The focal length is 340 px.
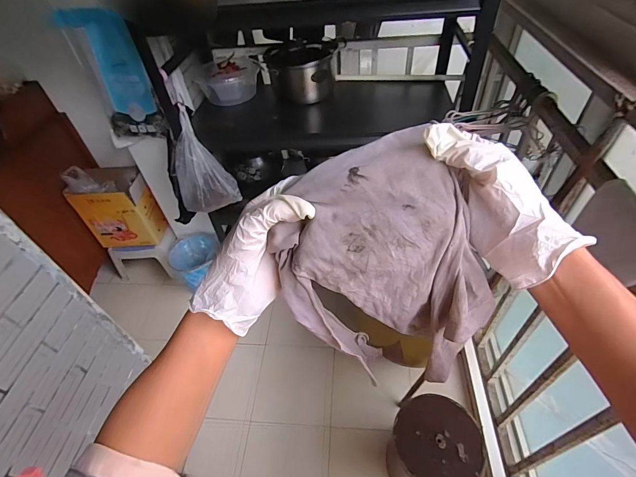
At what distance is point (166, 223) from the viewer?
5.321 ft

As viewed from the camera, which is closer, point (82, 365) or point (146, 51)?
point (82, 365)

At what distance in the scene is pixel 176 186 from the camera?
116.7 cm

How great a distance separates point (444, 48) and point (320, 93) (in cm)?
45.2

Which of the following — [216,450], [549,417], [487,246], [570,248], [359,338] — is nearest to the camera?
[570,248]

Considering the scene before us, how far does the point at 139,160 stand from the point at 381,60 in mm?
1021

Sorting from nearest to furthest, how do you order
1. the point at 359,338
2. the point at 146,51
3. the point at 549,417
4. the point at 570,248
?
the point at 570,248 < the point at 359,338 < the point at 146,51 < the point at 549,417

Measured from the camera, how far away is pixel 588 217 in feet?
1.910

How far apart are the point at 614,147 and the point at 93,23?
1.362m

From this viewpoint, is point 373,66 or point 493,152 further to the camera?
point 373,66

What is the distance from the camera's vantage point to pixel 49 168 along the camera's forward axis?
4.456ft

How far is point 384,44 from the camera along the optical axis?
1204mm

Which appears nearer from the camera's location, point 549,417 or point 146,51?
point 146,51

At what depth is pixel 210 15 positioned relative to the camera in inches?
47.89

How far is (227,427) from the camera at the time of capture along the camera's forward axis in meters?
1.268

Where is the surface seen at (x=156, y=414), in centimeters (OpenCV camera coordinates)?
(-13.4, 14.5, 27.8)

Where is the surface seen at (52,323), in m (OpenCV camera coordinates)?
(-0.524, 0.167, 0.663)

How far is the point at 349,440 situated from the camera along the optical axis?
3.948 ft

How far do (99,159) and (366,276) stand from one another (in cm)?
169.8

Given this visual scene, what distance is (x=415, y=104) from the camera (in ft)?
4.313

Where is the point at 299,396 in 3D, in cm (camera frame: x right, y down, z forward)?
(-7.1, 61.1, 130.1)

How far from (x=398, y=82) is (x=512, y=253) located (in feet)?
3.902

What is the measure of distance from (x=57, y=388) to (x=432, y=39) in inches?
56.63
